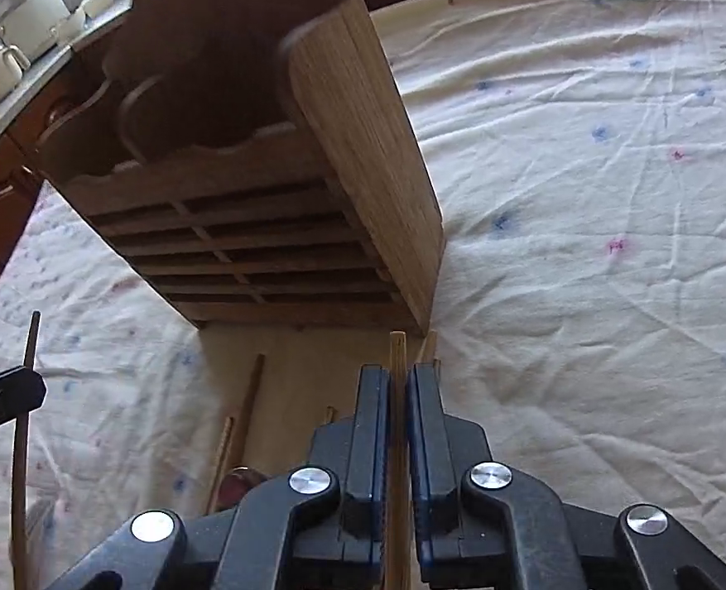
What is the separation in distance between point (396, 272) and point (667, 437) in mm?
120

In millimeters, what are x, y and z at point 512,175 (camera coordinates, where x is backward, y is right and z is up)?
(-259, 79, 63)

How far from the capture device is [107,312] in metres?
0.33

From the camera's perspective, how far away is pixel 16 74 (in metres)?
1.15

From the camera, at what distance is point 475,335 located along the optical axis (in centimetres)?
21.2

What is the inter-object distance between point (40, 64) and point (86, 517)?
4.970 feet

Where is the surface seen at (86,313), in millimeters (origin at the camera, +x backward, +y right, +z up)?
(-346, -209, -18)

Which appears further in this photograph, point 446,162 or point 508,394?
point 446,162

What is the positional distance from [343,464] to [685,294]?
0.17 metres

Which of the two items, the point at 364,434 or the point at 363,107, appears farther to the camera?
the point at 363,107

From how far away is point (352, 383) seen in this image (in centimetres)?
22.4

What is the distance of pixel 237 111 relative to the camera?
196mm

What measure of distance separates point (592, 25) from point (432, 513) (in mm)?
361

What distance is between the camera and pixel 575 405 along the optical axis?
17.6 cm

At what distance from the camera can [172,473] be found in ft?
0.75

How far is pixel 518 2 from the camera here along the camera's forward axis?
344 mm

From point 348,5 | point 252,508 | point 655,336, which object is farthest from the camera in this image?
point 655,336
